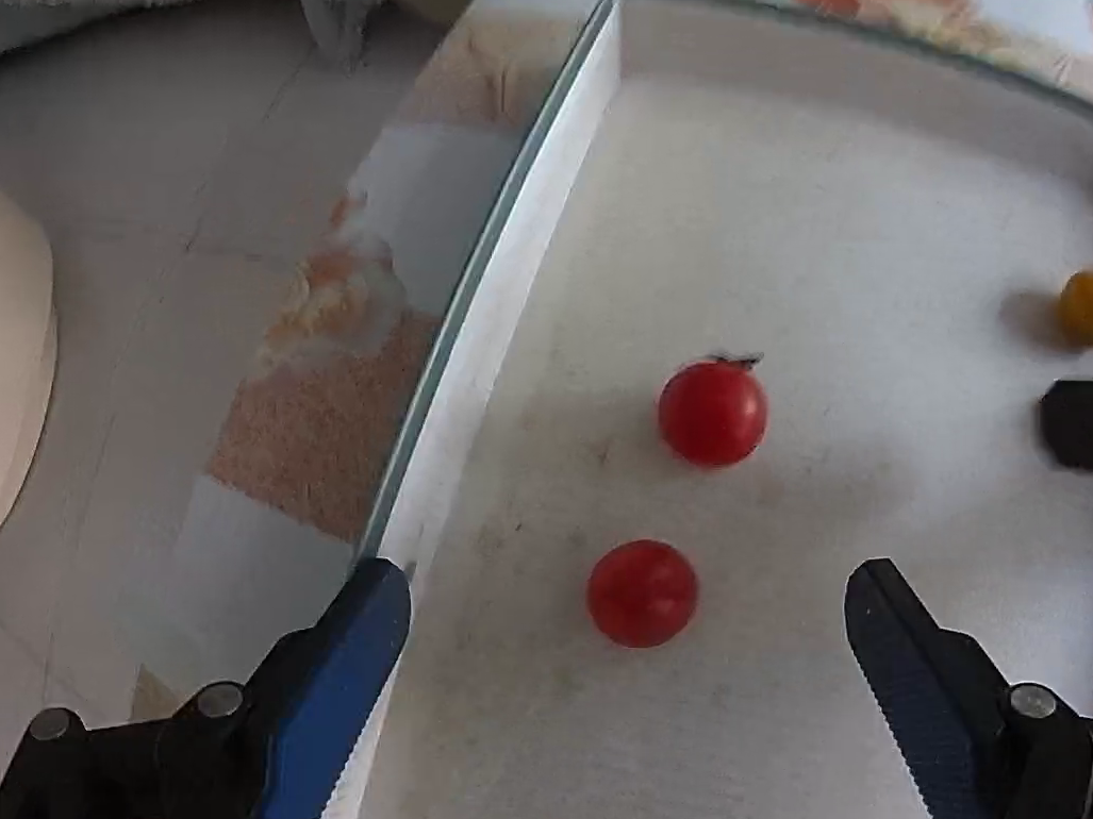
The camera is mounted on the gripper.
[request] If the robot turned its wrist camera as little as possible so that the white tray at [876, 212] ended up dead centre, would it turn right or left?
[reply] Right.
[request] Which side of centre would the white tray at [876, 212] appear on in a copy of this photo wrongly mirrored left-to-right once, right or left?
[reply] Left.
